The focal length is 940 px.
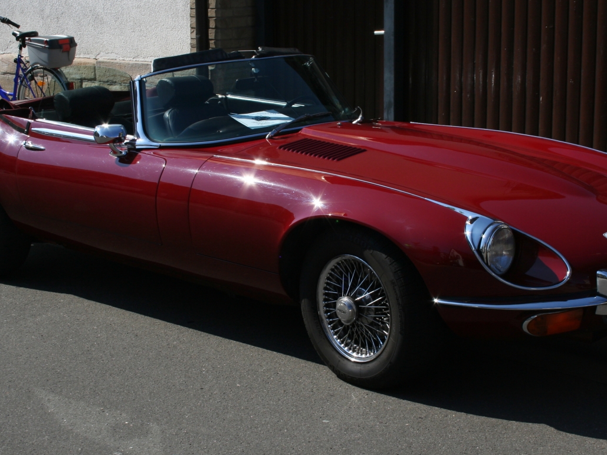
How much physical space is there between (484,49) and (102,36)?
444 cm

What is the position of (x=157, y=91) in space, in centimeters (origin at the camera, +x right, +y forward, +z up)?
(-77, 499, 72)

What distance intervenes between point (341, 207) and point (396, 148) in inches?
27.3

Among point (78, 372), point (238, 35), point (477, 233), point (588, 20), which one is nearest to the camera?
point (477, 233)

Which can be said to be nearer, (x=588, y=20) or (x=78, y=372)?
(x=78, y=372)

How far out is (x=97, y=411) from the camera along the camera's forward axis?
396 centimetres

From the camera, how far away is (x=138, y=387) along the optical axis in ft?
13.8

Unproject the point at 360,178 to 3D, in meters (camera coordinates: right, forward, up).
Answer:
(0.25, 4.14, 0.22)

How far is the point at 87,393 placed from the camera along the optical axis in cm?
415

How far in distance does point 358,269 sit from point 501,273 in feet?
2.20

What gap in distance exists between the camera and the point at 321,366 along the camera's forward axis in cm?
446

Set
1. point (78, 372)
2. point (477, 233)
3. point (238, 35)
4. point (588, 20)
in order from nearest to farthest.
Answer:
point (477, 233) < point (78, 372) < point (588, 20) < point (238, 35)

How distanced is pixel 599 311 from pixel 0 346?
288 centimetres

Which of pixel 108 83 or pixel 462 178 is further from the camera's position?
pixel 108 83

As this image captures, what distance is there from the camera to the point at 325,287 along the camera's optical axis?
419 cm

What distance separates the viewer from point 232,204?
4.39 meters

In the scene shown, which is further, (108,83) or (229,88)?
(108,83)

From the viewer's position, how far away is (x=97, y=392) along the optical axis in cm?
416

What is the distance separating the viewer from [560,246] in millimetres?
3741

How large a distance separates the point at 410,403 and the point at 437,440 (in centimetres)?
36

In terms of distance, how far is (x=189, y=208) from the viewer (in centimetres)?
455

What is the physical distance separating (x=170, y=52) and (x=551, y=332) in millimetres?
6823

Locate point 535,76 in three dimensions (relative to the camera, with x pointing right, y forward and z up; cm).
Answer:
(186, 756, 121)
